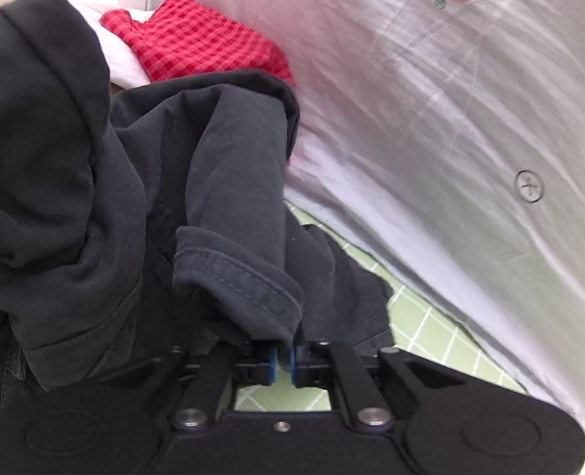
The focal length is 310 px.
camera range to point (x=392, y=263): 12.4 in
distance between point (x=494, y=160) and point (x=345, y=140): 6.4 in
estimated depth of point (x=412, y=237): 12.0 in
